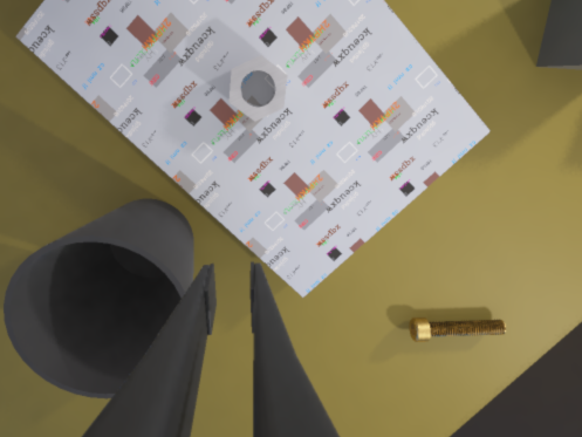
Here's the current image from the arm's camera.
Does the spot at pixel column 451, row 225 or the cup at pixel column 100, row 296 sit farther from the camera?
The spot at pixel column 451, row 225 is further away.
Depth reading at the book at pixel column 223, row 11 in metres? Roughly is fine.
Approximately 0.24m.
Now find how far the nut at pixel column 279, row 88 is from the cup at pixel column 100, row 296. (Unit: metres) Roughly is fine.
Close to 0.18m.
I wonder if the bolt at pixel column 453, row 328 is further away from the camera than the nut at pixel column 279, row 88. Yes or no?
yes
